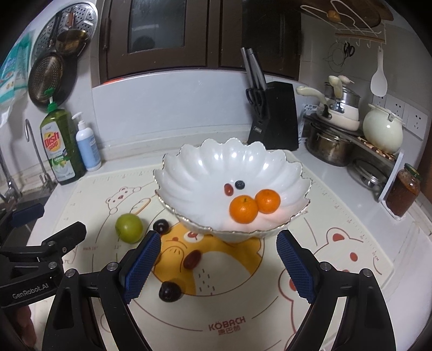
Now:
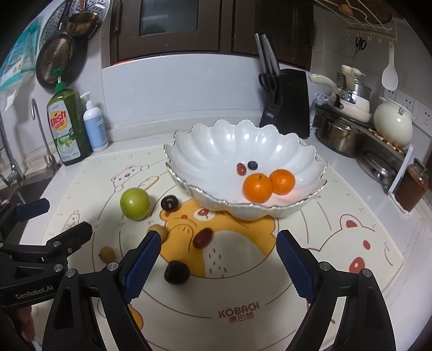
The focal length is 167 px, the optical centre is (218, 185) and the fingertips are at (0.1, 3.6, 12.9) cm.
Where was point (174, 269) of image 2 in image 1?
[167, 289]
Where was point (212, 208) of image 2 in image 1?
[200, 232]
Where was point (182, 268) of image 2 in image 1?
[174, 287]
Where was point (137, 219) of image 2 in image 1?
[131, 242]
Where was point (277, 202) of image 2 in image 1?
[263, 222]
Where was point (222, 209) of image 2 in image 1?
[208, 233]
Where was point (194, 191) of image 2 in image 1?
[181, 219]
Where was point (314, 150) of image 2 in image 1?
[300, 167]
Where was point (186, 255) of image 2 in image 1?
[178, 276]
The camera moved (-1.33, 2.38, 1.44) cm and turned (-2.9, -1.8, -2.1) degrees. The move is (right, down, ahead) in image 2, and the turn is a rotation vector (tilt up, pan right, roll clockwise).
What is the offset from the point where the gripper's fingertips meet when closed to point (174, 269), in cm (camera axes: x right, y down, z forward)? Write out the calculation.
Match in image 1: (167, 289)
Lens distortion: too large to triangulate
Depth ≈ 15.8 cm
Right of the camera ≈ -4.7 cm
Down from the camera ≈ 9.0 cm
Offset = (right, down, depth) - fingertips = (-4.7, 9.0, 15.8) - (0.1, 3.6, 12.9) = (-4.8, 5.4, 2.9) cm
Is that point where the fingertips would close? no
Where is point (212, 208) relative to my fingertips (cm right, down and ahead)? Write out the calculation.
Match in image 1: (200, 232)
Lens distortion: too large to triangulate
Depth ≈ 21.3 cm
Right of the camera = (x - centre x) * depth / focal length = (212 - 218) * 21.3 / 167 = -0.8 cm
Down from the camera = (y - centre y) * depth / focal length = (208 - 185) * 21.3 / 167 = 2.9 cm
Offset = (right, down, depth) - fingertips = (-0.8, 2.9, 21.3) - (0.1, 3.6, 12.9) = (-0.9, -0.7, 8.4) cm
Is that point where the fingertips would close? no
